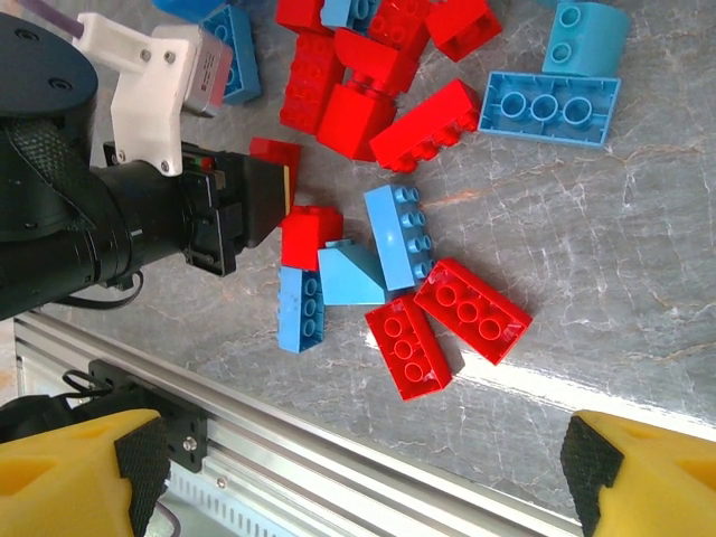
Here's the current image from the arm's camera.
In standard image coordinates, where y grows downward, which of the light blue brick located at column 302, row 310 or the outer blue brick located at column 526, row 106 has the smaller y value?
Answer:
the outer blue brick
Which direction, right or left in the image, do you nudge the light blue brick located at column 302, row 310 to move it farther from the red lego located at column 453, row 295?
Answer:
left
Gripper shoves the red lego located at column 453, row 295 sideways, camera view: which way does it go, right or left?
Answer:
right
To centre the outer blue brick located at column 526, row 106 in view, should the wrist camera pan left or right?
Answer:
right
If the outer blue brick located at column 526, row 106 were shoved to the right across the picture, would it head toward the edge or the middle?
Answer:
the edge
